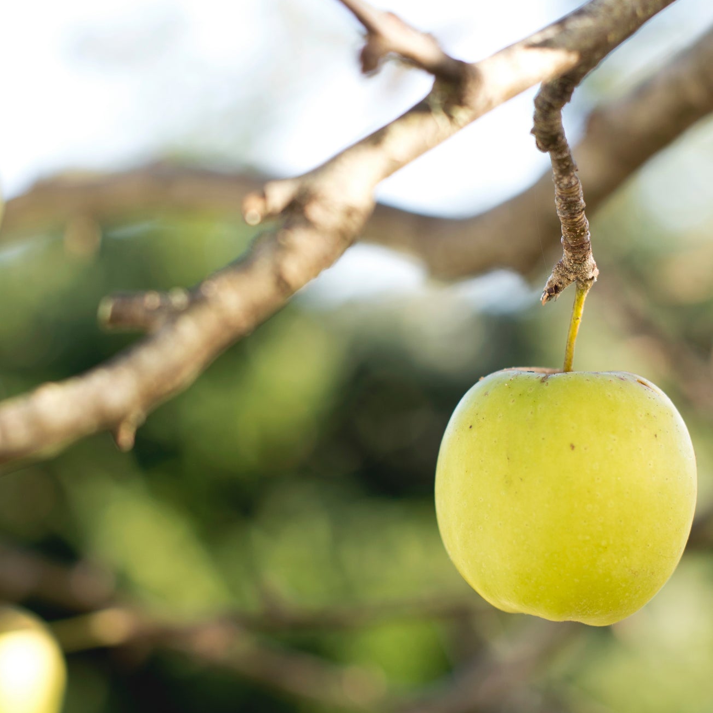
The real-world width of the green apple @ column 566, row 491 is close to seven centimetres.
